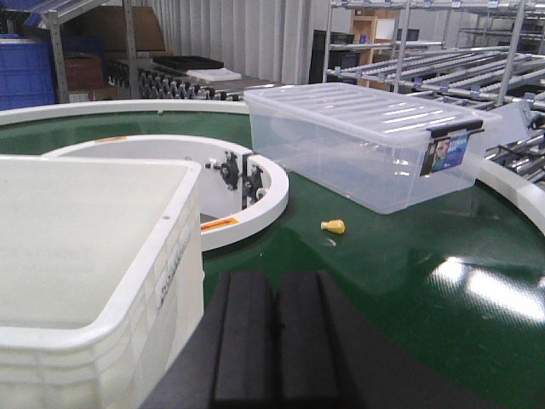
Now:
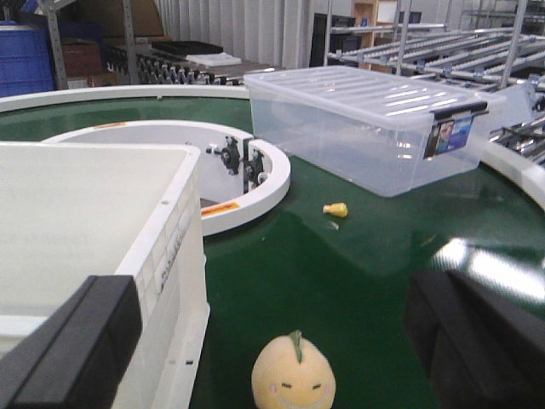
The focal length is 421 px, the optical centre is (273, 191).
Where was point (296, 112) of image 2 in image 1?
[295, 128]
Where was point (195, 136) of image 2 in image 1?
[194, 151]
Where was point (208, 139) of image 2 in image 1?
[207, 154]
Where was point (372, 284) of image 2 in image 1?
[369, 300]
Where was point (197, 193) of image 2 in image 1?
[197, 209]
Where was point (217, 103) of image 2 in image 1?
[217, 118]
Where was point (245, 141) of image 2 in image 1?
[244, 156]
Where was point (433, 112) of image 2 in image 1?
[429, 130]
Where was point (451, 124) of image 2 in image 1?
[447, 142]
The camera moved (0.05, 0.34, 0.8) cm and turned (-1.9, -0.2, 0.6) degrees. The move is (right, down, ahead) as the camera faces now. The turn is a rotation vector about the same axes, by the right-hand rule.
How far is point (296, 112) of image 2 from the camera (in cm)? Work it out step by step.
In image 1: (295, 128)
Lens distortion: small
Without the rotation = (295, 128) rotated by (1.9, 0.2, -0.6) degrees = (296, 113)
Parallax in y = 113 - 112 = 1 px, too small to triangulate
Estimated depth ≈ 103.4 cm
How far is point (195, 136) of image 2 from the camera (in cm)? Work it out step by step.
In image 1: (194, 151)
Lens distortion: small
Without the rotation = (194, 151) rotated by (1.9, 0.2, -0.6) degrees = (195, 138)
Parallax in y = 138 - 136 = 2 px, too small to triangulate
Estimated depth ≈ 121.4 cm
